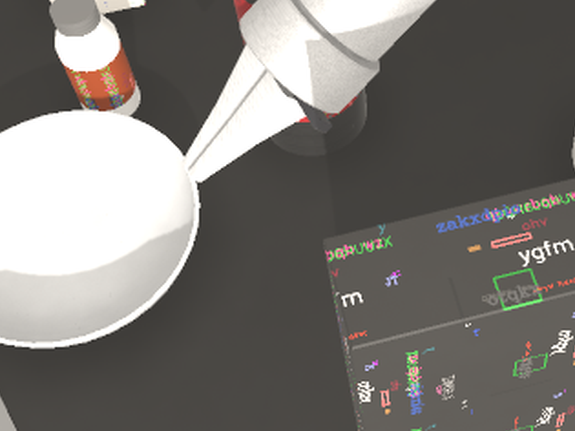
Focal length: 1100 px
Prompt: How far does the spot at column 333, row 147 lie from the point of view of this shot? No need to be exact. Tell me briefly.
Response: About 774 mm.

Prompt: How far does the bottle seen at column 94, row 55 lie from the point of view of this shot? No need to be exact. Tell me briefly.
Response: About 755 mm.

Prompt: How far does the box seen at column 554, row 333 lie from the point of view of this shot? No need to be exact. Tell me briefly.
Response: About 422 mm.

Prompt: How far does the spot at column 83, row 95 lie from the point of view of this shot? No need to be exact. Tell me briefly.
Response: About 793 mm.

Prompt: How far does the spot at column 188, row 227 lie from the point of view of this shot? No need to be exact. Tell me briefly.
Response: About 727 mm.

